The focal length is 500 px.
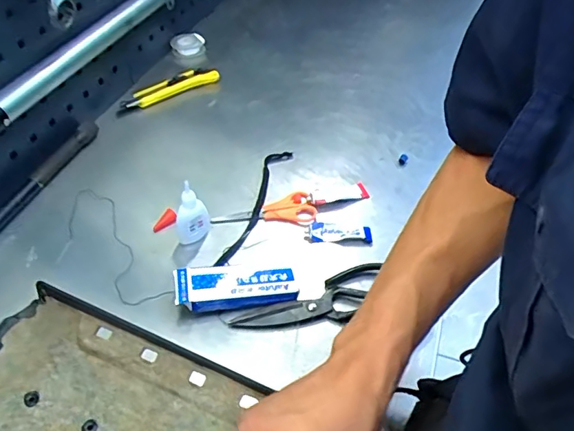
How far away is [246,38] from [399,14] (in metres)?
0.337

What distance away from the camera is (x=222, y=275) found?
1.686 ft

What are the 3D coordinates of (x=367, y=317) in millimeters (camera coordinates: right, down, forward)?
(57, 72, 353)

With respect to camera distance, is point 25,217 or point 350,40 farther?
point 350,40

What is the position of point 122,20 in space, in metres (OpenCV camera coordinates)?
(-0.211, -0.249, 0.641)

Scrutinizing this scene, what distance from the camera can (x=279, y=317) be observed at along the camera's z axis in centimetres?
50.7

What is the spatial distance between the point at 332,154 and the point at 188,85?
26.9 centimetres

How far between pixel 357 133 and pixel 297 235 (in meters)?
0.223

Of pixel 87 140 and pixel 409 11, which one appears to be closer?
pixel 87 140

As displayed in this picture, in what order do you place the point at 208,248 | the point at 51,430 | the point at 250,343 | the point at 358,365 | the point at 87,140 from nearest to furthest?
the point at 358,365
the point at 51,430
the point at 250,343
the point at 208,248
the point at 87,140

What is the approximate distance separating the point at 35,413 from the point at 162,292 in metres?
0.164

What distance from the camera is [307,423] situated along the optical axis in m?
0.305

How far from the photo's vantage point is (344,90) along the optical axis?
83.6 centimetres

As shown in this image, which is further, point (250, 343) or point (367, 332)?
point (250, 343)

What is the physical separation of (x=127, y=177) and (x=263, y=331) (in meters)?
0.332

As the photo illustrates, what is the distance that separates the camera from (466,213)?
1.189 feet

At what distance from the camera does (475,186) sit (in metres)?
0.366

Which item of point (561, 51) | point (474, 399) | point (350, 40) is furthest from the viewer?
point (350, 40)

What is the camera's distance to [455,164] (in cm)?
38.6

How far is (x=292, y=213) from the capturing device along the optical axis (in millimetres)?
619

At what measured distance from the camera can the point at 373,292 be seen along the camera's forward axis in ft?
1.197

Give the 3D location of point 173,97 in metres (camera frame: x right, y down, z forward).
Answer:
(-0.175, -0.183, 0.773)

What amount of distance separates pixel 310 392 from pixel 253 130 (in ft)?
1.585
